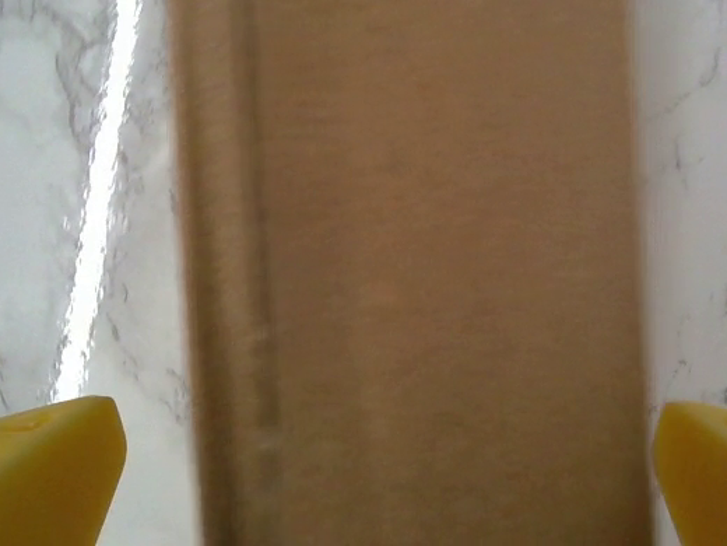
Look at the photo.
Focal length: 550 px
In the direction the gripper is pointing, how far off is the box at (414, 210)?

4.7 inches along the approach axis.

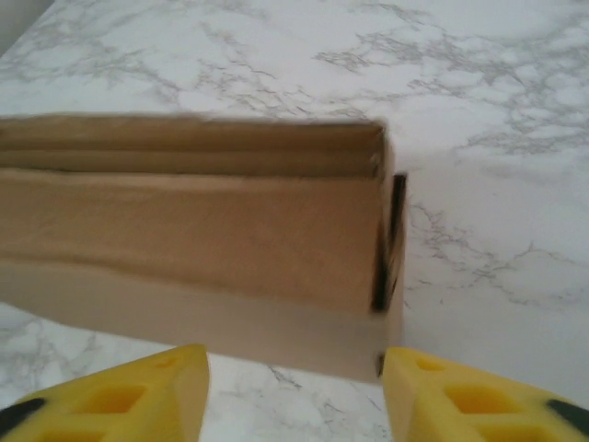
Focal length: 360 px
In the direction the gripper is pointing, how far off is the box at (203, 222)?

2.2 inches along the approach axis.

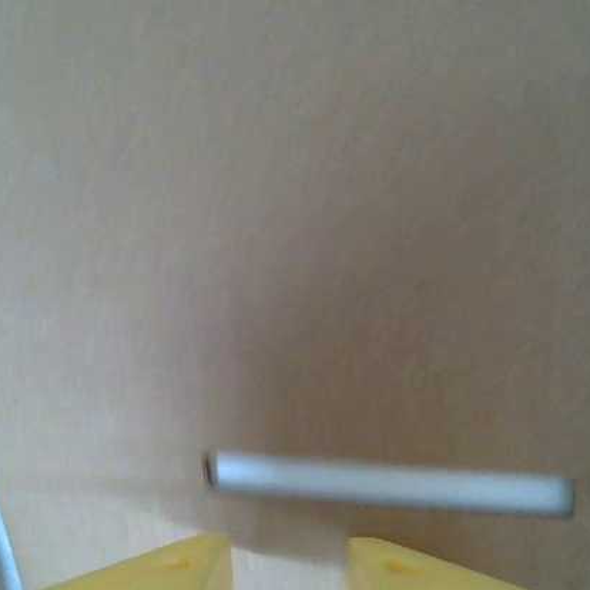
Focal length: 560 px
In the direction the gripper is pointing, how far off is the cardboard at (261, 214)?

0.5 inches along the approach axis.

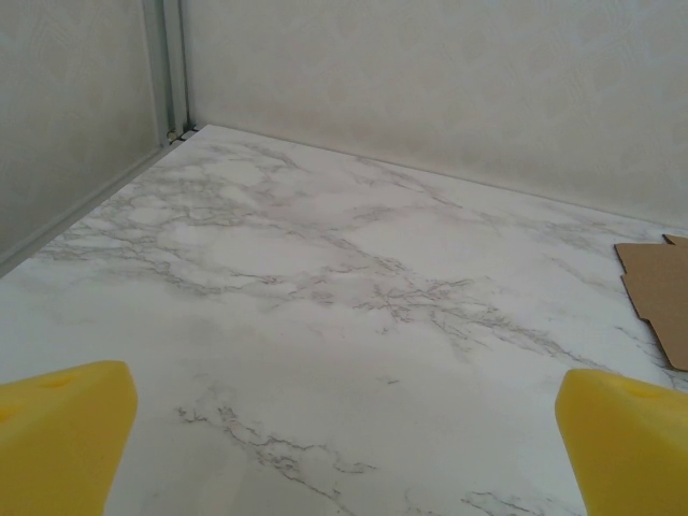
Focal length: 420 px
In the direction the gripper is pointing, how far off is the paper box at (658, 291)?

8.5 inches along the approach axis.

